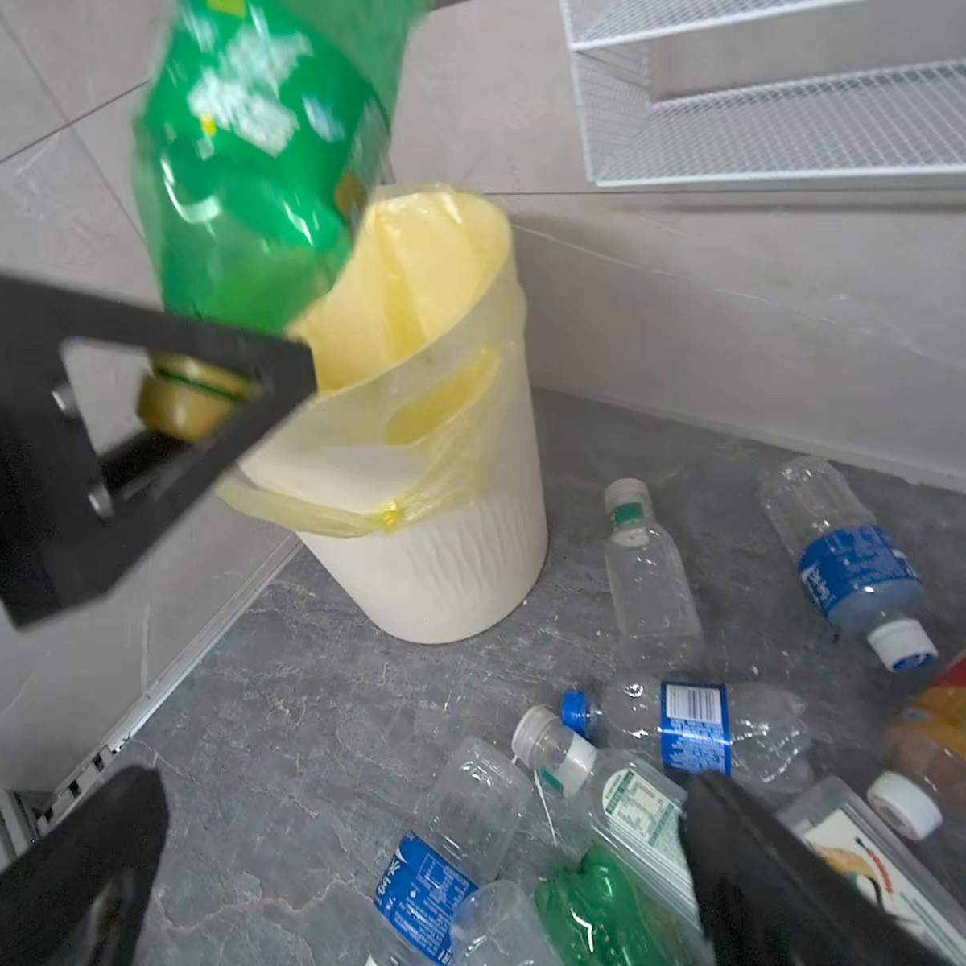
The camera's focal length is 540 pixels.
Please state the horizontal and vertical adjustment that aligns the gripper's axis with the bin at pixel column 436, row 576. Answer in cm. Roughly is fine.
right 2 cm, down 17 cm
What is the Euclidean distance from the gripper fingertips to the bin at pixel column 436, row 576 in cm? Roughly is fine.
approx. 34 cm
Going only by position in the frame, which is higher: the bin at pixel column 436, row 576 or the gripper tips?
the bin at pixel column 436, row 576
